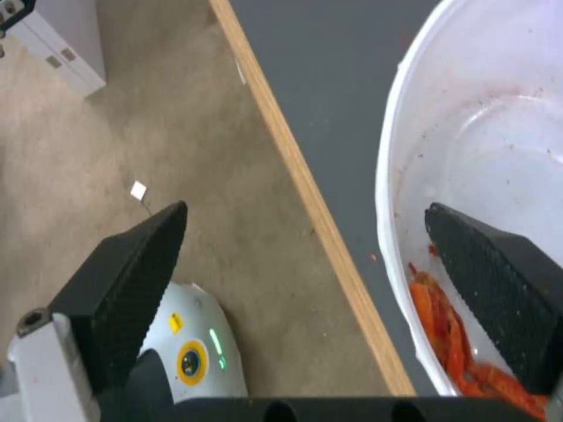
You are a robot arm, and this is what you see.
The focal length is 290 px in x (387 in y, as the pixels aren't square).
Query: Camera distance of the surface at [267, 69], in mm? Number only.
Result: 283
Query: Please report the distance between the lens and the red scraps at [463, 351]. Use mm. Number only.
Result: 192
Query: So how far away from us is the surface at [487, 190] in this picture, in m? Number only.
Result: 0.226
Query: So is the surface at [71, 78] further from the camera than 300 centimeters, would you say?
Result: No.
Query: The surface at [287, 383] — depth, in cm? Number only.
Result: 93.5
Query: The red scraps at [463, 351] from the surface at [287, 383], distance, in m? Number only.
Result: 0.831
